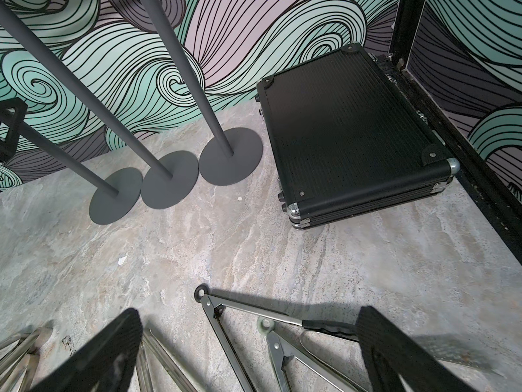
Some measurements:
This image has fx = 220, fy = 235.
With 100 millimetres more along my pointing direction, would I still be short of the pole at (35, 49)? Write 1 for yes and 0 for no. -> 1
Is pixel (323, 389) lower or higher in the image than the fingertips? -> lower
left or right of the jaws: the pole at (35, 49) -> left
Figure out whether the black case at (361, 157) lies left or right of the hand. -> right
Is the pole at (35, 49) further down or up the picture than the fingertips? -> up
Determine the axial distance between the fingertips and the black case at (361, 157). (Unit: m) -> 0.233
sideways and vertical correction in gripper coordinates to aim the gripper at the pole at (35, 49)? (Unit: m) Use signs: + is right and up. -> -0.244, 0.113
